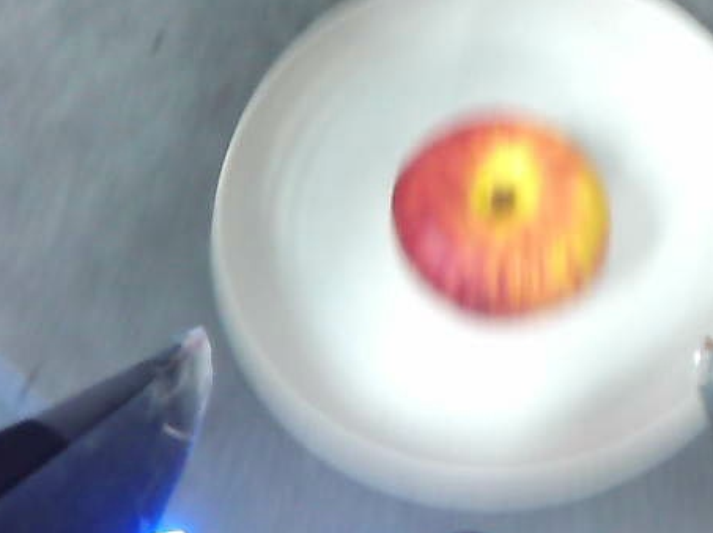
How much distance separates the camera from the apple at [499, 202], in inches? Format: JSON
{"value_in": 8.0}
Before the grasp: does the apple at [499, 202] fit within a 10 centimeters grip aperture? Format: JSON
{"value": true}
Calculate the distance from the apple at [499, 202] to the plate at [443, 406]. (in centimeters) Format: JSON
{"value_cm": 9.1}
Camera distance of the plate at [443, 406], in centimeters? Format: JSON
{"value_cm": 25.6}
